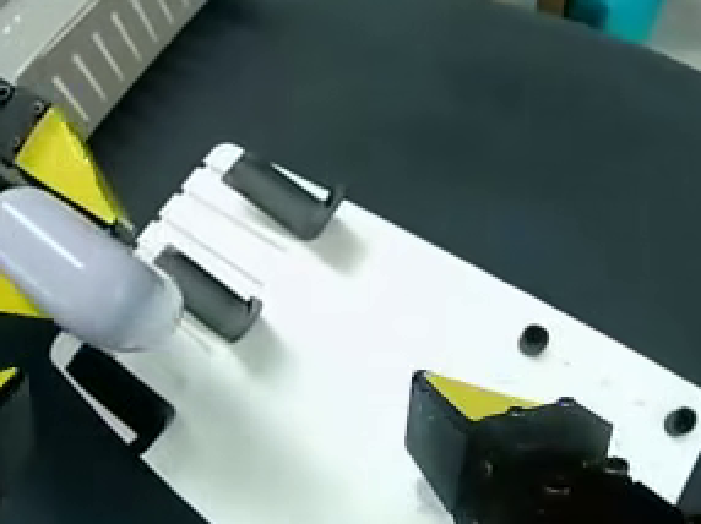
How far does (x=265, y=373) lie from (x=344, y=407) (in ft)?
0.128

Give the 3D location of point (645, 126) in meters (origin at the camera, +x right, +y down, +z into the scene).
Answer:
(0.174, -0.068, 0.256)

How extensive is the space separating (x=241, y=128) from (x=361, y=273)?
0.126 meters

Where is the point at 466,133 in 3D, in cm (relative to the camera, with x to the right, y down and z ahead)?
(6.6, -6.8, 27.3)

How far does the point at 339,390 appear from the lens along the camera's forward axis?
21.9 cm

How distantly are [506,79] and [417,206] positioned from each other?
10.1 cm

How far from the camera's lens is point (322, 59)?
31.4 cm

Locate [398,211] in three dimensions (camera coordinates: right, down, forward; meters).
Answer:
(0.024, -0.025, 0.260)

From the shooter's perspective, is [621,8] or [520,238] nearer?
[520,238]

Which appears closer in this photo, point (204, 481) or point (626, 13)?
point (204, 481)

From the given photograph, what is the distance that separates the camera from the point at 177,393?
0.749 ft

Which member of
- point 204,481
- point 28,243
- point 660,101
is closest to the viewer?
point 28,243

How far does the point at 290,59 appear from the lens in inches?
12.58

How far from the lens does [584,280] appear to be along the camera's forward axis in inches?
9.01

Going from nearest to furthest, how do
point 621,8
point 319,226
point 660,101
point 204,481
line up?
point 204,481
point 319,226
point 660,101
point 621,8

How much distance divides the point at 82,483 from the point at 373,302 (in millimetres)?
171

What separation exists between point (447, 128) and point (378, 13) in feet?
0.368

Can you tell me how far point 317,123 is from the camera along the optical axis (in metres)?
0.293

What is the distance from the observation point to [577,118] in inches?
10.43

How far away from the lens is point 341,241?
24.9 centimetres

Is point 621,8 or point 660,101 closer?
point 660,101

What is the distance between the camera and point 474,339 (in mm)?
220

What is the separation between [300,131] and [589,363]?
20.0 cm
